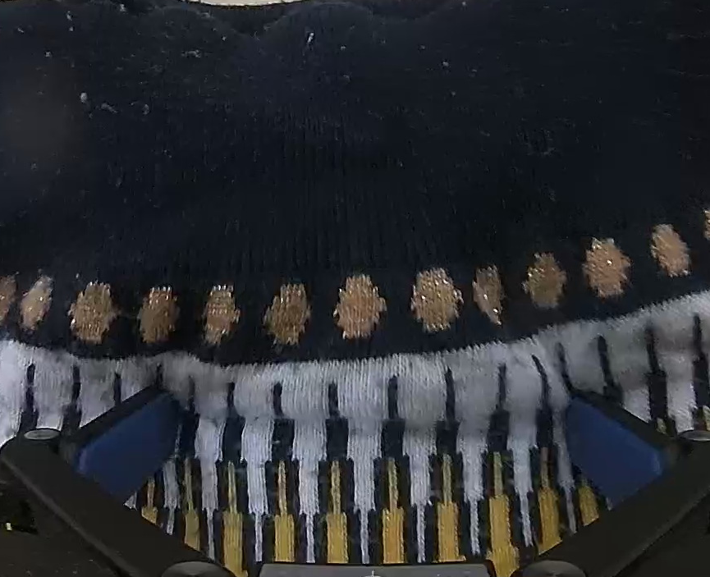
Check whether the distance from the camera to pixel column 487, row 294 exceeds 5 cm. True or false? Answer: true
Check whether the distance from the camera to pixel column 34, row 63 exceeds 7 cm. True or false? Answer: true
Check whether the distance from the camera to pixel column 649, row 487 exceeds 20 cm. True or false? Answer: false
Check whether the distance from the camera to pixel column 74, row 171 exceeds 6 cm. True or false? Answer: true
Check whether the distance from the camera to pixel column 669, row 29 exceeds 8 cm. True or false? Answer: true
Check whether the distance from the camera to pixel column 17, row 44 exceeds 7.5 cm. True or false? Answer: true
